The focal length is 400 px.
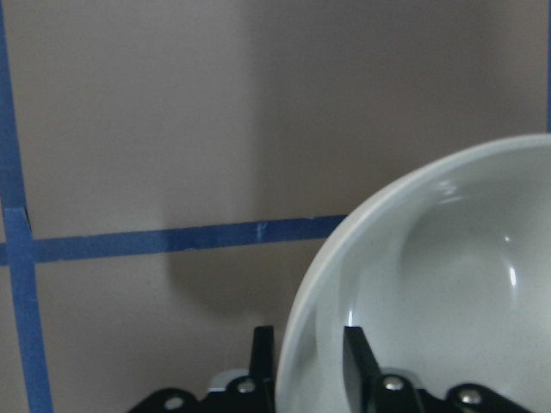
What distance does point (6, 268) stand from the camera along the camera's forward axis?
0.554 feet

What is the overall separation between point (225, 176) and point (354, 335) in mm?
82

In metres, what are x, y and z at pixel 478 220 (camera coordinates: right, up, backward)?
(0.091, -0.007, -0.187)

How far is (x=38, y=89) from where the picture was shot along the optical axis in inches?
6.29

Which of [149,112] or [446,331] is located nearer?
[149,112]

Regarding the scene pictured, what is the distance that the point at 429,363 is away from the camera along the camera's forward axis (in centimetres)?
18.9

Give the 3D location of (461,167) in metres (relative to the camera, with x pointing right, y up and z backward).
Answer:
(0.077, 0.016, -0.173)

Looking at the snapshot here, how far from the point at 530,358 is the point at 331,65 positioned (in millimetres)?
162

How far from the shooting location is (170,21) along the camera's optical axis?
0.16 metres

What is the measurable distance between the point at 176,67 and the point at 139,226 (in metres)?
0.07

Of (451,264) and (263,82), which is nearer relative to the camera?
(263,82)

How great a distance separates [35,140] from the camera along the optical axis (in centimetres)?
16.2

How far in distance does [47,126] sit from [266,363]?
0.416 feet

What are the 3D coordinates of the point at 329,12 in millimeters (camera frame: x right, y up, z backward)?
(19, 80, -167)

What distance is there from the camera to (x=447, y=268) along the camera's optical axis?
0.622 feet

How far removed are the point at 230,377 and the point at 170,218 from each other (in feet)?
0.25

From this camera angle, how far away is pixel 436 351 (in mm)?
190

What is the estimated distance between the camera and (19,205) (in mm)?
165

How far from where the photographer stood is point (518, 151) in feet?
0.55

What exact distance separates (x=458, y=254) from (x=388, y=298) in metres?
0.04
